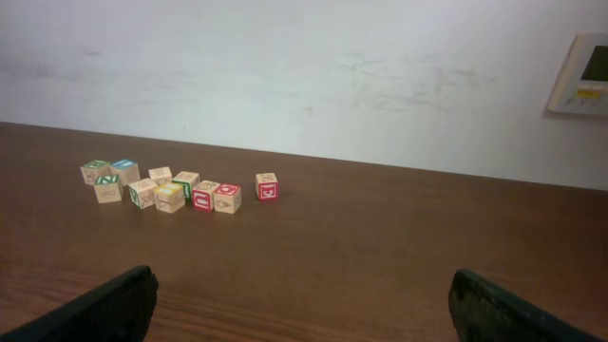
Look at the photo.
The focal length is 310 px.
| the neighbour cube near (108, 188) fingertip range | 442 mm. |
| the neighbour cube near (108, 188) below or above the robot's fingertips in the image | Above. |
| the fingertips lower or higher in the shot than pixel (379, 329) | Higher. |
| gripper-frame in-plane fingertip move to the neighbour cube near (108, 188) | Left 279 mm / down 136 mm. |
